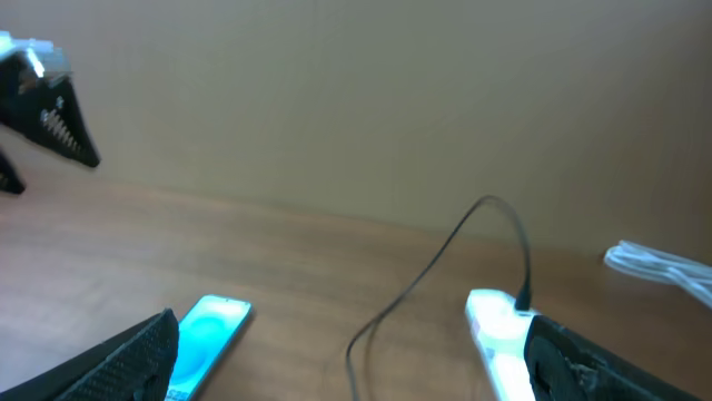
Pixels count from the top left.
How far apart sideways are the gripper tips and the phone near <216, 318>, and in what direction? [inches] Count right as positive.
-6.3
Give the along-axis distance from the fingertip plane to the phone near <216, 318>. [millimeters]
249
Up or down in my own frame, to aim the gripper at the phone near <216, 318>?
down
